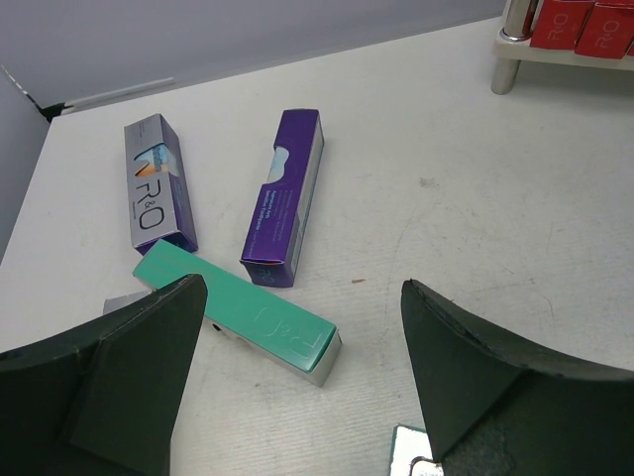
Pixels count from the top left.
**Question:** What distance is the spot at pixel x=20, y=80 from the camera at? Reply in plain English.
**Answer:** From where the picture was taken, the spot at pixel x=20, y=80 is about 56.9cm away.

**Question:** What distance is the teal carton at x=243, y=312 from the camera at? Reply in plain English.
**Answer:** From where the picture was taken, the teal carton at x=243, y=312 is about 29.8cm away.

**Question:** What distance is the spot at pixel x=84, y=209 from the camera at? Reply in plain English.
**Answer:** From where the picture was taken, the spot at pixel x=84, y=209 is about 46.1cm away.

**Question:** What distance is the plain purple carton at x=287, y=198 from the camera at? Reply in plain English.
**Answer:** From where the picture was taken, the plain purple carton at x=287, y=198 is about 35.4cm away.

**Question:** What distance is the silver-and-purple carton at x=154, y=183 from the camera at? Reply in plain English.
**Answer:** From where the picture was taken, the silver-and-purple carton at x=154, y=183 is about 40.4cm away.

**Question:** What distance is the spot at pixel x=186, y=281 from the camera at? Reply in plain English.
**Answer:** From where the picture was taken, the spot at pixel x=186, y=281 is about 13.5cm away.

